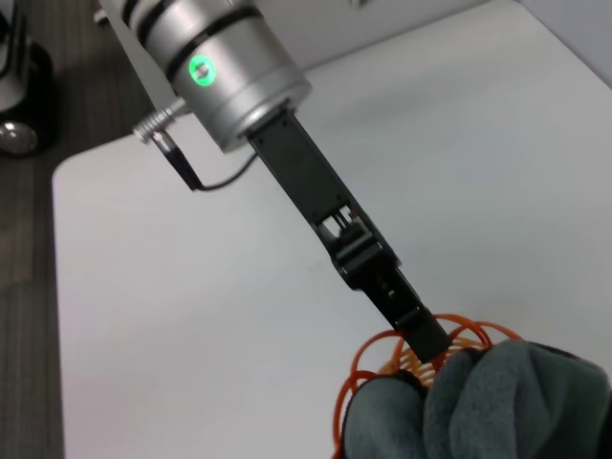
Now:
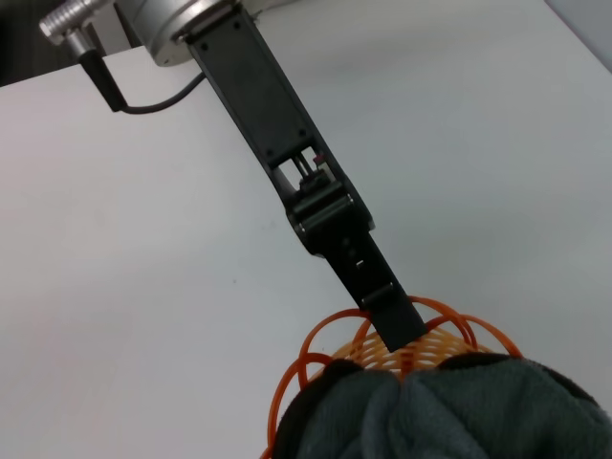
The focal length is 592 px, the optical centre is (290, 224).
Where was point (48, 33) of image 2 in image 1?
[140, 137]
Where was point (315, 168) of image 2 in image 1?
[350, 221]
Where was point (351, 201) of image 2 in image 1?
[380, 247]
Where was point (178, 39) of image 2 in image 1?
[241, 137]
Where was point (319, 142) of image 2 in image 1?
[353, 202]
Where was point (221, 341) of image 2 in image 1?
[278, 365]
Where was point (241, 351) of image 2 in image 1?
[296, 372]
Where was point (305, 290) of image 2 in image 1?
[348, 314]
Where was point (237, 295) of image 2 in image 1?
[288, 323]
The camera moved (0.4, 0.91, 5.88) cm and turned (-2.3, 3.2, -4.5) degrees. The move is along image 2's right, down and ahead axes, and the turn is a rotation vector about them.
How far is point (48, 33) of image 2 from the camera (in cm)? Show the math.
Match in image 1: (140, 137)
Lens distortion: small
With the camera's turn undone = (140, 137) rotated by (2.3, -3.2, 4.5) degrees = (112, 98)
Disparity in y = 98 - 33 = 65 px
Pixels from centre = 98 - 224 = -126 px
Depth = (focal length * move down - pixels from centre * move ahead) / disparity = (592 * 0.91 - (-126) * 5.88) / 65 = (538.72 - (-740.88)) / 65 = 1279.6 / 65 = 19.7 cm
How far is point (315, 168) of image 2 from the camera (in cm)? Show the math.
Match in image 1: (350, 221)
Lens distortion: small
With the camera's turn undone = (350, 221) rotated by (2.3, -3.2, 4.5) degrees = (318, 201)
Disparity in y = 201 - 168 = 33 px
Pixels from centre = 201 - 224 = -23 px
Depth = (focal length * move down - pixels from centre * move ahead) / disparity = (592 * 0.91 - (-23) * 5.88) / 33 = (538.72 - (-135.24)) / 33 = 673.96 / 33 = 20.4 cm
